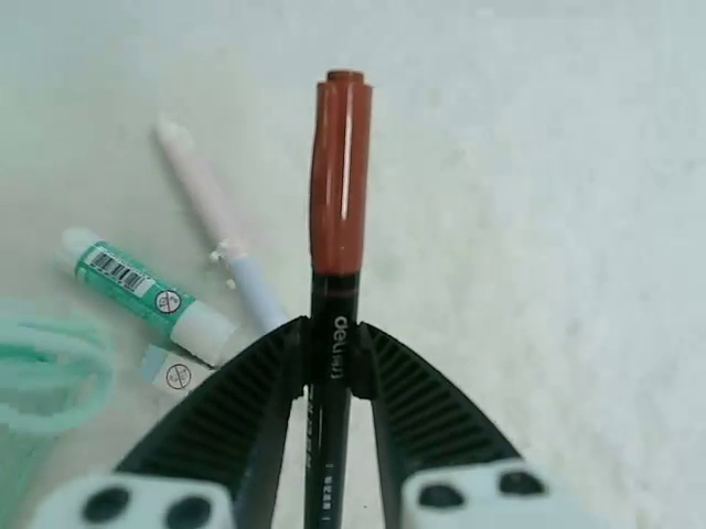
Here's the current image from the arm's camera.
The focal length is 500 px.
> More than 5 centimetres between the camera and point (171, 464)?
Yes.
> Judging from the image, how far is point (332, 391) from point (279, 132) in cm?
It's about 15.1 centimetres.
> Give the 3D distance separating point (684, 57) and point (370, 36). Report lengths in cm.
I'd say 15.4 centimetres.
> Using depth, how far is point (376, 117) from point (171, 464) in cm?
Just about 19.3 centimetres.
> Please tell me the depth of point (279, 132) as seen from the camera. Report lengths in cm.
24.0 centimetres.
> Depth to point (597, 139), please. Report lengths in cm.
24.0 centimetres.
> So how far away from us is point (370, 36) in this picture in cm?
Its depth is about 24.4 centimetres.
> Which one is deeper in the image, point (332, 391) or point (684, 57)?
That's point (684, 57).
